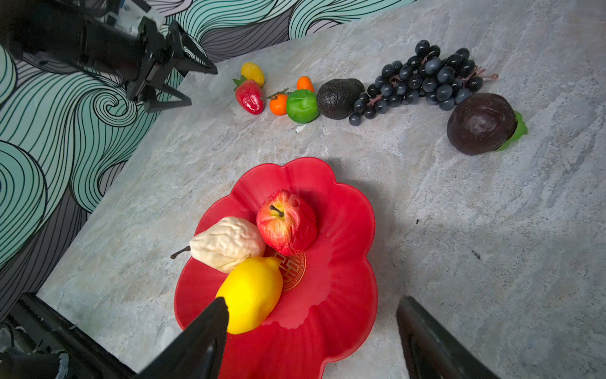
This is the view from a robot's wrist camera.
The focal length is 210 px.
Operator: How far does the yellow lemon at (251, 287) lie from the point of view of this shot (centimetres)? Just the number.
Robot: 21.7
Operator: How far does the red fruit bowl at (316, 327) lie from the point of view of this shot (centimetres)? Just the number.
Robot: 21.9
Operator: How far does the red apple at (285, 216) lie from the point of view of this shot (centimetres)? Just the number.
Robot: 23.7
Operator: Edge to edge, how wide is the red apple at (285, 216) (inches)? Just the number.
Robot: 2.8
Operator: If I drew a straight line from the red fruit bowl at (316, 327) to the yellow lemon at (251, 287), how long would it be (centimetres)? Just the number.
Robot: 7.7
